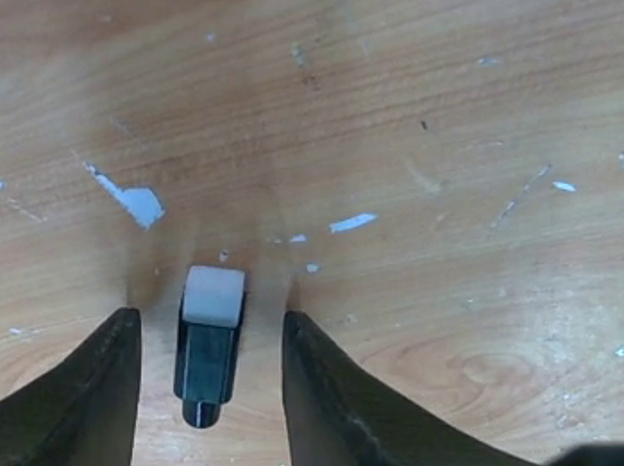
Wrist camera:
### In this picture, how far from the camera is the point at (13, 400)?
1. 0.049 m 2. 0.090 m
2. 0.090 m

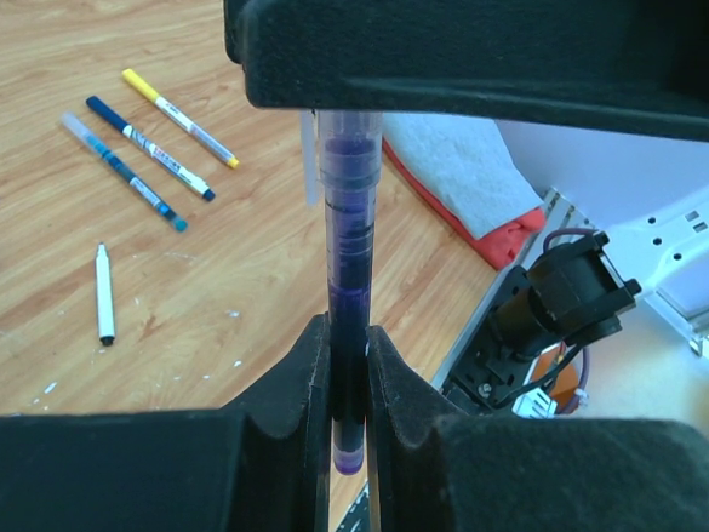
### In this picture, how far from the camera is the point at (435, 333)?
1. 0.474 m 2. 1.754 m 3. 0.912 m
1. 0.474 m

